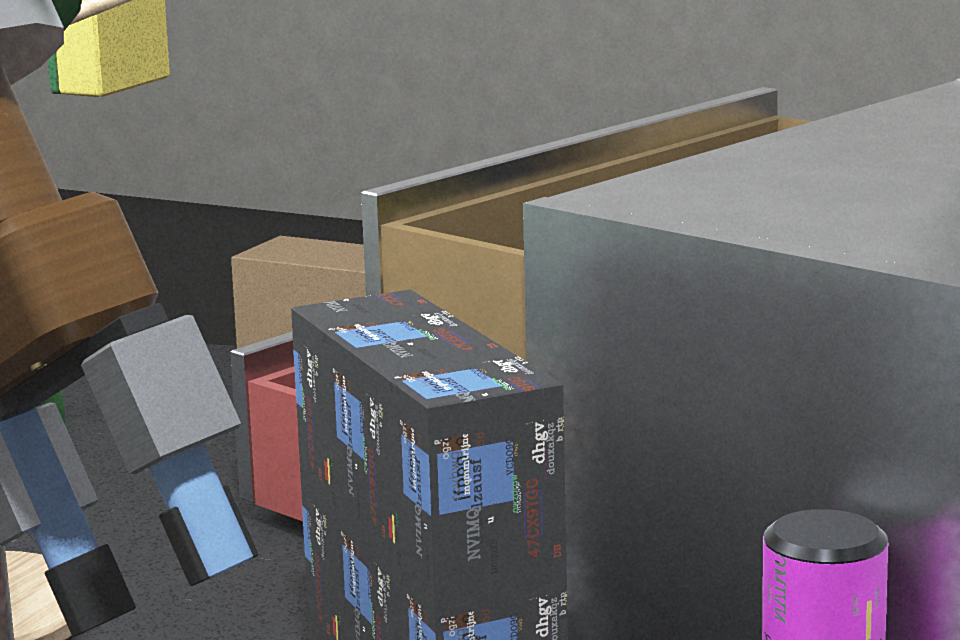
more distant of the point at [269, 414] / the point at [566, 475]	The point at [269, 414].
lens-to-point at [543, 356] distance	105.4 cm.
lens-to-point at [822, 181] distance	106.8 cm.
distance camera to the point at [749, 562]	99.3 cm.
camera distance the point at [293, 448] minus the point at [675, 491]	23.4 cm.
the point at [822, 181] to the point at [675, 491] dist	17.7 cm.
